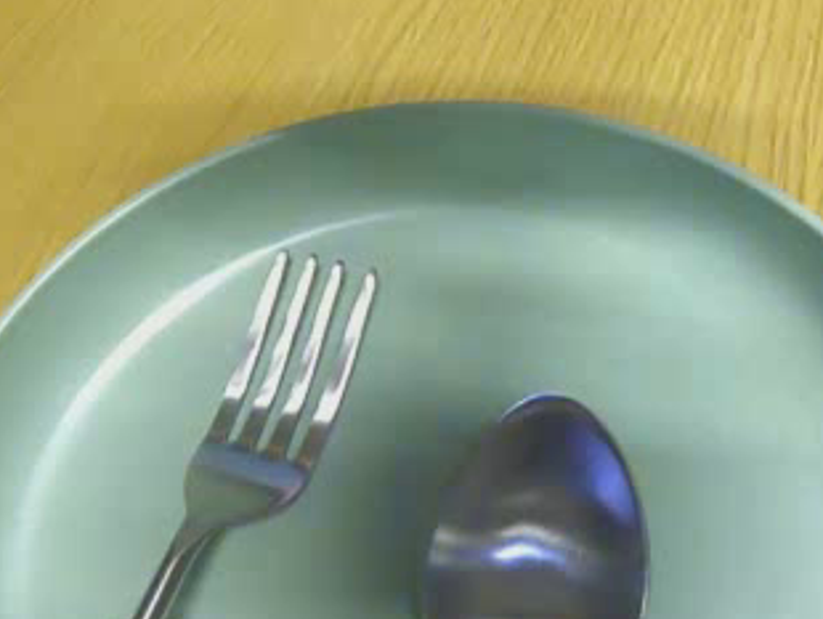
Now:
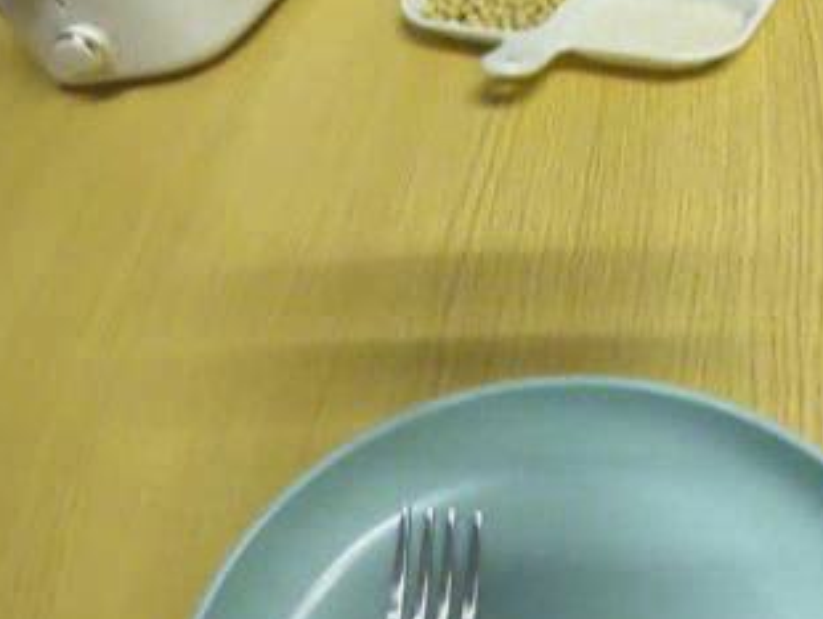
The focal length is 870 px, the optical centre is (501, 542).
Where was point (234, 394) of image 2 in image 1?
[112, 137]
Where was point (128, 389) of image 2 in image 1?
out of view
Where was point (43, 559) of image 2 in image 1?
out of view
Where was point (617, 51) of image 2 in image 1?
out of view
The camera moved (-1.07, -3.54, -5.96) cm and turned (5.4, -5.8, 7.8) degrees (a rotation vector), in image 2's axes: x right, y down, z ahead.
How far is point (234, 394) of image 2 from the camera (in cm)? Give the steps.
Match in image 1: (112, 137)
Lens distortion: too large to triangulate
Estimated depth: about 27.2 cm
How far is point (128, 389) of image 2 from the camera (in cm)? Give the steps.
Match in image 1: out of view, so can't triangulate
Estimated depth: about 28.1 cm
